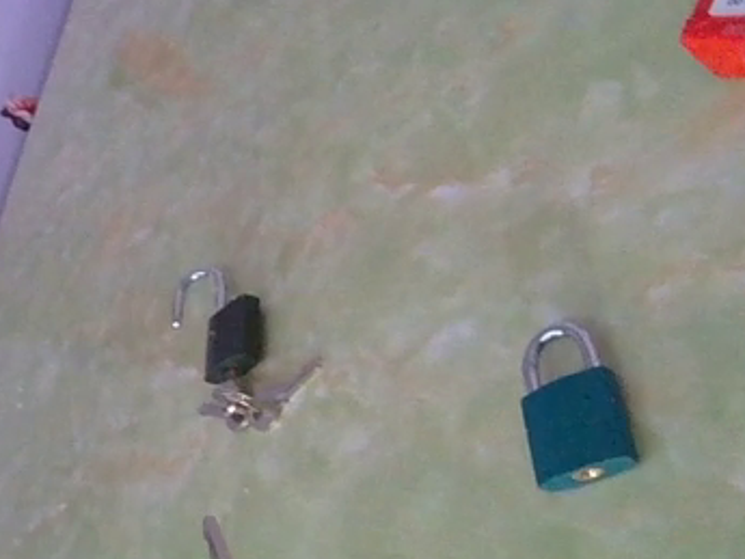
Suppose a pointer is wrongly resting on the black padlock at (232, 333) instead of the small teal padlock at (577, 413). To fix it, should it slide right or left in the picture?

right

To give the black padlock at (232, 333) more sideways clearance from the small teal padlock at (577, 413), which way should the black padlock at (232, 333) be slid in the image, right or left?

left

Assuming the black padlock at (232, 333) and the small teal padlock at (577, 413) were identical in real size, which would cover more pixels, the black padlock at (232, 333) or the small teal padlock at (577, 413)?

the small teal padlock

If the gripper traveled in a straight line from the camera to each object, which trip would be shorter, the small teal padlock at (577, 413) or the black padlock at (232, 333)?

the small teal padlock

